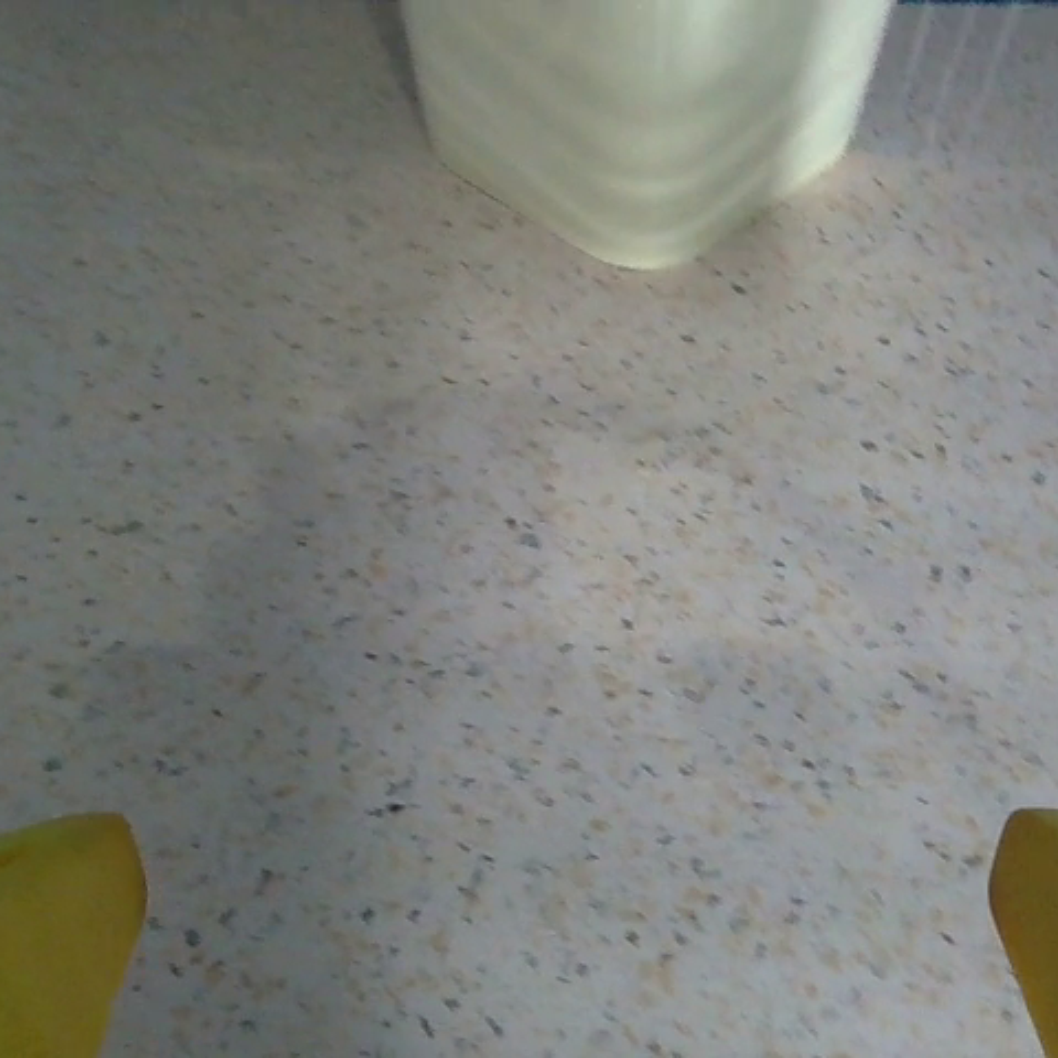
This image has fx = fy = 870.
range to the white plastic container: 0.23 metres
